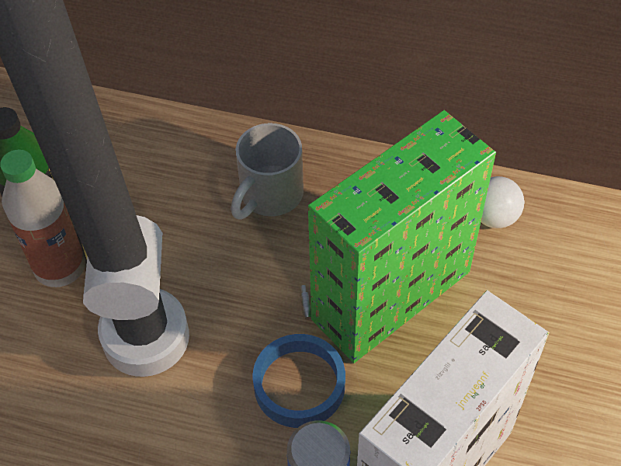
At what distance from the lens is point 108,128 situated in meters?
1.206

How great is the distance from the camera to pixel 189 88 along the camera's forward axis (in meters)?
2.179

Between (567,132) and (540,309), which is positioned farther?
(567,132)

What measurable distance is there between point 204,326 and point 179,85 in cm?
122.0

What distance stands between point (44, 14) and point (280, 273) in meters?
0.500

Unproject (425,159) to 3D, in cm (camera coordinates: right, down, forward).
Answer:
(10.4, -6.6, 90.9)

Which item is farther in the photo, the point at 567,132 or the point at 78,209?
the point at 567,132

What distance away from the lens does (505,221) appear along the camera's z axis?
1084 millimetres

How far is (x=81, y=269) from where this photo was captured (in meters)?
1.088

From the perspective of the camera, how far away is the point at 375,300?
3.119ft

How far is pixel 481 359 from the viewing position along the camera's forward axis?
79.7 cm

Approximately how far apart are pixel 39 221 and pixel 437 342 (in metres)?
0.418

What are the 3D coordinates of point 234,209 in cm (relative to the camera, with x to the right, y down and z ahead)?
(-8.1, -2.5, 107.6)

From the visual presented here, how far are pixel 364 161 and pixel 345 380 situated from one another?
0.960ft

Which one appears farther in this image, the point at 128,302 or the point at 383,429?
the point at 128,302

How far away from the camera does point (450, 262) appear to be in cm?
102.4

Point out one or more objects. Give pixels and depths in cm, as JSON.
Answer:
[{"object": "mug", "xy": [268, 158], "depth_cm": 115.4}]

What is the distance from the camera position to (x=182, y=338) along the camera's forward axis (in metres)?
1.014
